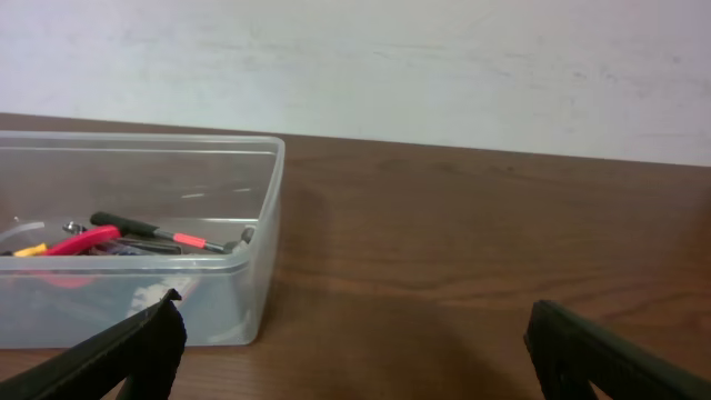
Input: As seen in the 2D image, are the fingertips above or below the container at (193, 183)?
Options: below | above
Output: below
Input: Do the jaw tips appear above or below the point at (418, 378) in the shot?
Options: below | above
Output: above
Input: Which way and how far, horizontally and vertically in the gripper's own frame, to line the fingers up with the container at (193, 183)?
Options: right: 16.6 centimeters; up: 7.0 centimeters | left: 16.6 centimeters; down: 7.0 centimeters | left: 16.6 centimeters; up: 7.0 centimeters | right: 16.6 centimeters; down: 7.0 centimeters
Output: left: 16.6 centimeters; down: 7.0 centimeters
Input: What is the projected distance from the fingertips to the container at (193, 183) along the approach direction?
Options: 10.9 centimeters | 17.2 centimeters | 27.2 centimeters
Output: 27.2 centimeters
